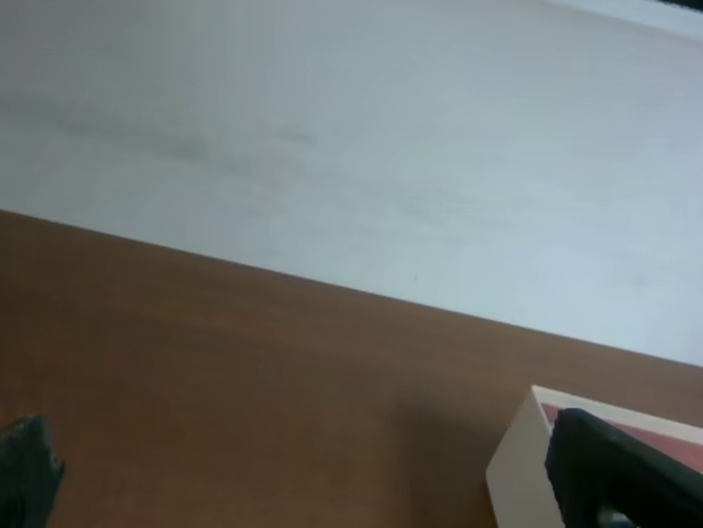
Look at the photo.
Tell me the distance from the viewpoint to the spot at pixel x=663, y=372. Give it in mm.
680 millimetres.
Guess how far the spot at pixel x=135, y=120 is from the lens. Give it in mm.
558 millimetres.
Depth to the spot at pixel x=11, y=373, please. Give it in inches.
14.9 inches.
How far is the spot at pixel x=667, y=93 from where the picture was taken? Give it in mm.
573 millimetres.
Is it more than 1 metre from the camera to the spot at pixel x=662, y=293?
No.
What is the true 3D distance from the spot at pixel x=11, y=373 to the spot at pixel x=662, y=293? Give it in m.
0.714 metres.
